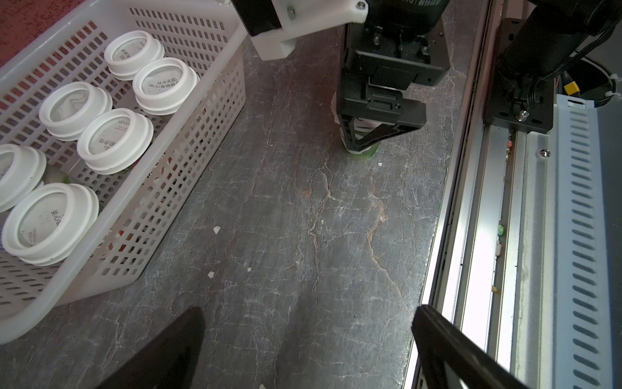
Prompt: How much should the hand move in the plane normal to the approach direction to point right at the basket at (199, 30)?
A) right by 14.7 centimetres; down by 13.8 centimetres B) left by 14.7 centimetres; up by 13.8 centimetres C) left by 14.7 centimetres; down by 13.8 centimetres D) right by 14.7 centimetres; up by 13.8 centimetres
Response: B

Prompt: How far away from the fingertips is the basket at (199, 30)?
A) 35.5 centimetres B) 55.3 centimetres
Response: A

